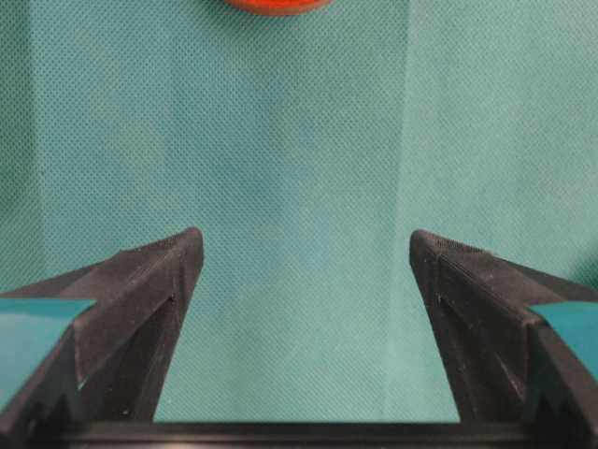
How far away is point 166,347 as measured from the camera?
0.14 metres

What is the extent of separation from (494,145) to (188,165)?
10.9 centimetres

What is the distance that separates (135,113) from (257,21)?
51 millimetres

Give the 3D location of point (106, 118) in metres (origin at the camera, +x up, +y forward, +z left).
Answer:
(0.034, 0.199, 0.061)

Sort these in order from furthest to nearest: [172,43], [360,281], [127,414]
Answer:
1. [360,281]
2. [172,43]
3. [127,414]

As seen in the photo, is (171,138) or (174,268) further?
(171,138)

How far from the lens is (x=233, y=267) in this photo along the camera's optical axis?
0.21m

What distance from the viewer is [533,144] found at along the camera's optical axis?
0.21 m

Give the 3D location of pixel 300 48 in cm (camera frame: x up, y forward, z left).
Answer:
(5.8, 20.0, -0.4)

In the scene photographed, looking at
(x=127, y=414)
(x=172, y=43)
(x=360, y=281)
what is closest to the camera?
(x=127, y=414)

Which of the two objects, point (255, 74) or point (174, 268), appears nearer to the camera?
point (174, 268)

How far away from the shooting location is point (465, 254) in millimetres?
134

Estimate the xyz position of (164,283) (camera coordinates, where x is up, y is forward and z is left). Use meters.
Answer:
(-0.014, 0.135, 0.028)

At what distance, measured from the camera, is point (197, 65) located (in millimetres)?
198

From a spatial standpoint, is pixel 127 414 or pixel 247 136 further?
pixel 247 136

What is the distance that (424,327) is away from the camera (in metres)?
0.22

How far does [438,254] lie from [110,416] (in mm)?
81

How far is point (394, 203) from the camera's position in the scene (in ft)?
0.70

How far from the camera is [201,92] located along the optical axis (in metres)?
0.20

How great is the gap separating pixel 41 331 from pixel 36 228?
0.12m

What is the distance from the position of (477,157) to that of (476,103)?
19mm

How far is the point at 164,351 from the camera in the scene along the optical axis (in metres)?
0.14

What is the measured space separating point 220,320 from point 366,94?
95 millimetres
